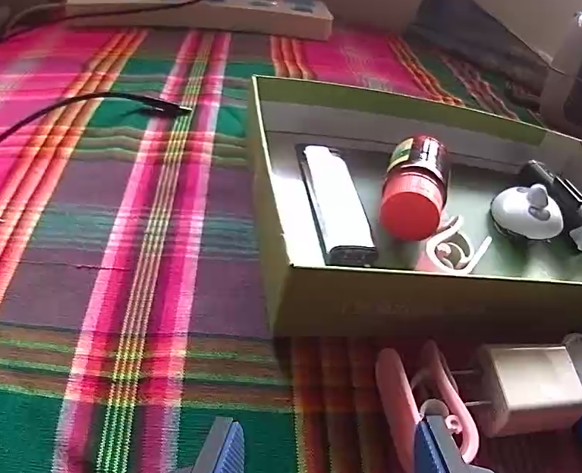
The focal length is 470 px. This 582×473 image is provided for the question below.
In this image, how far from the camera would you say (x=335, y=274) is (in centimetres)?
14.2

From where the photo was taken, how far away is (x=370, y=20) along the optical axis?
52.1 centimetres

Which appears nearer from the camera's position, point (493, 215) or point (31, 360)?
point (31, 360)

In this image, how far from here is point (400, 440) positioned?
0.133 metres

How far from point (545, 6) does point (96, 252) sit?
598 mm

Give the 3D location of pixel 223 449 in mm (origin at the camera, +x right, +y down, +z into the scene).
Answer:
(-16, 47, 97)

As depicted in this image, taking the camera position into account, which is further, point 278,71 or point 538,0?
point 538,0

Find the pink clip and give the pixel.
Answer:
(422, 400)

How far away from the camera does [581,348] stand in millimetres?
164

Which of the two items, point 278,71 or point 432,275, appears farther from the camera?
point 278,71

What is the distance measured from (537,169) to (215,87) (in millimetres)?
215

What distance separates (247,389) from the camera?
0.146 metres

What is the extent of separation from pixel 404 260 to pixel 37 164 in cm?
18.8

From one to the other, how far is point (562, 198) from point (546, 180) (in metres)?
0.016

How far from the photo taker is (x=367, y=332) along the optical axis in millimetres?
165

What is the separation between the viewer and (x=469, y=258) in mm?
190

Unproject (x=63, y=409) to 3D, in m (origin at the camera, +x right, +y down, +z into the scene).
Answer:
(-0.073, 0.052, 0.128)

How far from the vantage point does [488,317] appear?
169 mm
